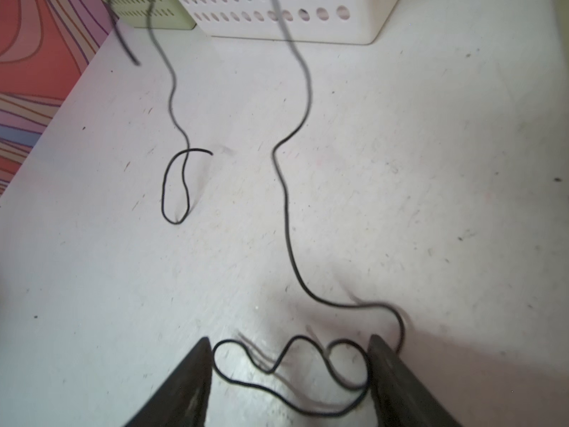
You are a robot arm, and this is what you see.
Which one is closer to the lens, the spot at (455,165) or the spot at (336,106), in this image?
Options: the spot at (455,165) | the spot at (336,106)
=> the spot at (455,165)
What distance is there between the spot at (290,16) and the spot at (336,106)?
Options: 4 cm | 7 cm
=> 7 cm
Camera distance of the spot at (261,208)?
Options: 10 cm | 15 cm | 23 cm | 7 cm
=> 15 cm
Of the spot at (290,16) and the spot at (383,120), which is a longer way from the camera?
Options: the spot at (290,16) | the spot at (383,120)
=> the spot at (290,16)
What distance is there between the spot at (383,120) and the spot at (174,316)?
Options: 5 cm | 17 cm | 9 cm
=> 17 cm
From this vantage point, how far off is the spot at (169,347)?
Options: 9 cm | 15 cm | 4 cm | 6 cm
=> 15 cm
